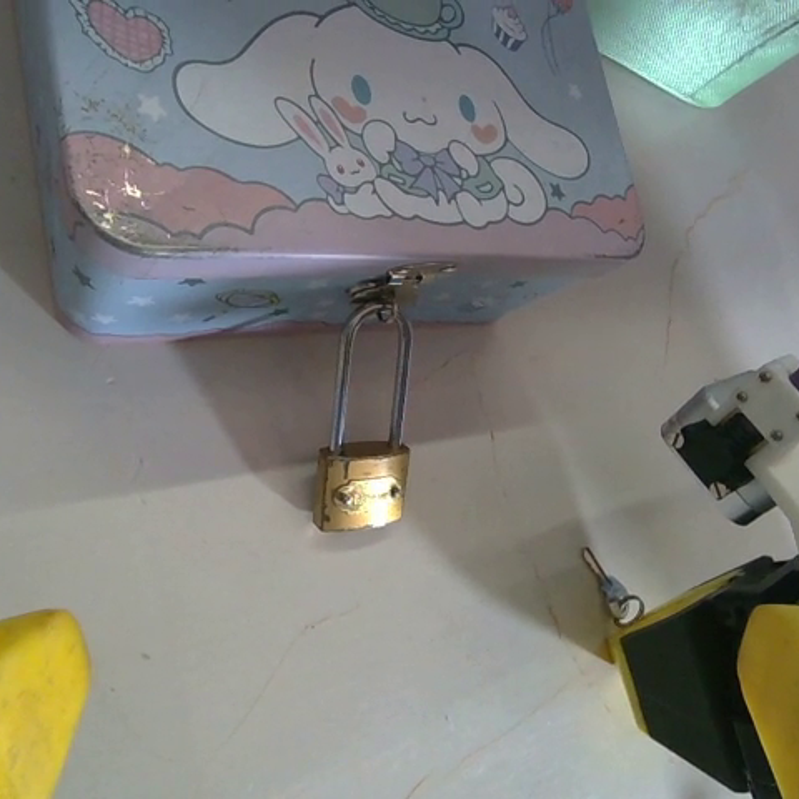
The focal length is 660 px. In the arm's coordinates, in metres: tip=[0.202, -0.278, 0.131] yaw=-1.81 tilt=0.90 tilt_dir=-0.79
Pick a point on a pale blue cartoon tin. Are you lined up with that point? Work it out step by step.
Pale blue cartoon tin: pixel (318, 133)
Going straight down, the gripper lands at: (189, 616)
Offset right in the image ≈ 0.002 m
Offset up in the image ≈ 0.114 m
Image right, in the arm's axes = (cos(yaw), sin(yaw)) = (cos(-1.81), sin(-1.81)) = (-0.237, -0.972)
Image up, in the arm's axes = (-sin(yaw), cos(yaw)) = (0.972, -0.237)
Move = offset right × image right + offset up × image up = 0.002 × (-0.237, -0.972) + 0.114 × (0.972, -0.237) = (0.110, -0.029) m
New position = tip + move = (0.202, -0.278) + (0.110, -0.029) = (0.312, -0.307) m
Length of the move = √(0.110² + (-0.029)²) = 0.114 m
Lined up (within 0.02 m)? 0.114 ≥ 0.02, so no
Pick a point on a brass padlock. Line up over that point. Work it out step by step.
Brass padlock: pixel (362, 485)
Going straight down, the gripper lands at: (189, 616)
Offset right in the image ≈ 0.046 m
Offset up in the image ≈ 0.039 m
Image right, in the arm's axes = (cos(yaw), sin(yaw)) = (cos(-1.81), sin(-1.81)) = (-0.237, -0.972)
Image up, in the arm's axes = (-sin(yaw), cos(yaw)) = (0.972, -0.237)
Move = offset right × image right + offset up × image up = 0.046 × (-0.237, -0.972) + 0.039 × (0.972, -0.237) = (0.027, -0.054) m
New position = tip + move = (0.202, -0.278) + (0.027, -0.054) = (0.229, -0.332) m
Length of the move = √(0.027² + (-0.054)²) = 0.060 m
Already lined up (within 0.02 m)? 0.060 ≥ 0.02, so no
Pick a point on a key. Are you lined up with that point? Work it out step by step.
Key: pixel (601, 580)
Going straight down, the gripper lands at: (189, 616)
Offset right in the image ≈ 0.170 m
Offset up in the image ≈ 0.009 m
Image right, in the arm's axes = (cos(yaw), sin(yaw)) = (cos(-1.81), sin(-1.81)) = (-0.237, -0.972)
Image up, in the arm's axes = (-sin(yaw), cos(yaw)) = (0.972, -0.237)
Move = offset right × image right + offset up × image up = 0.170 × (-0.237, -0.972) + 0.009 × (0.972, -0.237) = (-0.032, -0.167) m
New position = tip + move = (0.202, -0.278) + (-0.032, -0.167) = (0.170, -0.445) m
Length of the move = √((-0.032)² + (-0.167)²) = 0.170 m
Lined up (within 0.02 m)? 0.170 ≥ 0.02, so no
